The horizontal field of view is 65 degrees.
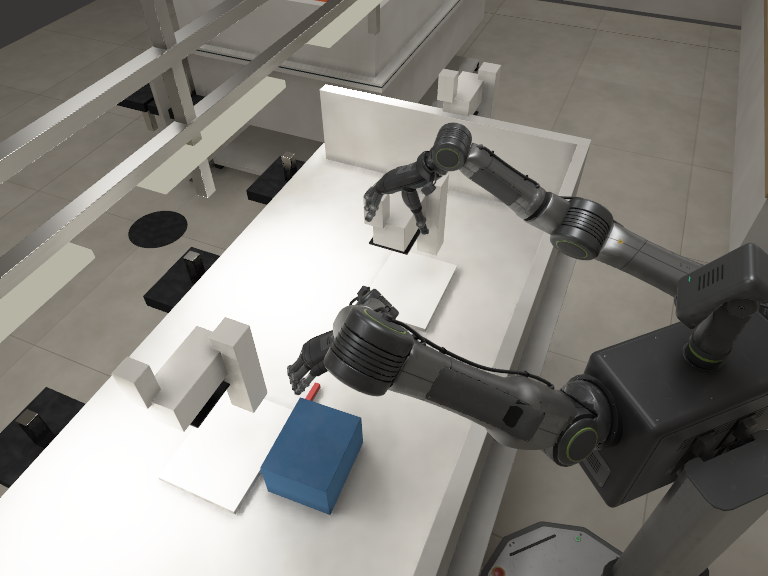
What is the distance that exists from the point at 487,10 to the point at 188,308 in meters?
5.225

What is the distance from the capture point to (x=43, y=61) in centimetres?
534.5

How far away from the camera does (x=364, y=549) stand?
1454 mm

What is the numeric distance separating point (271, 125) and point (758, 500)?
127.35 inches

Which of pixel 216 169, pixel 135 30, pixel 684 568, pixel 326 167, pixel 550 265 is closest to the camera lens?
pixel 684 568

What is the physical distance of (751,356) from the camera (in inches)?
41.82

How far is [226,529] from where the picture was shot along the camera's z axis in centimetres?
149.2

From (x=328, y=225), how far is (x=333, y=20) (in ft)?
2.443

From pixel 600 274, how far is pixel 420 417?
6.848 ft

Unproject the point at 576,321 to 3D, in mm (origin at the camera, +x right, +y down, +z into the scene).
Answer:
(1020, 178, 3163)

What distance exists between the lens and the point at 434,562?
1.119m

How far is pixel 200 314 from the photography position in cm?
199.0

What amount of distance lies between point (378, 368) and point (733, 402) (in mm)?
627

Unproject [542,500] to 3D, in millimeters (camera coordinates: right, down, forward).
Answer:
(661, 886, 2488)

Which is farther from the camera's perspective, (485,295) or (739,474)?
(485,295)

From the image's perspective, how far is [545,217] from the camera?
122.8cm

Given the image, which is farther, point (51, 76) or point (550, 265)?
point (51, 76)

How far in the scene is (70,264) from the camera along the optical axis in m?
1.293

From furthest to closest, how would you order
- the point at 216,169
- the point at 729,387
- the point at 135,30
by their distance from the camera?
the point at 135,30
the point at 216,169
the point at 729,387

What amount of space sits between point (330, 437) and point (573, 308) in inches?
81.94

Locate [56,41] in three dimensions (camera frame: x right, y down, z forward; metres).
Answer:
(-3.090, -2.326, 5.632)

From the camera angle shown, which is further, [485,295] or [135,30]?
[135,30]

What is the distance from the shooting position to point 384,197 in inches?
64.85
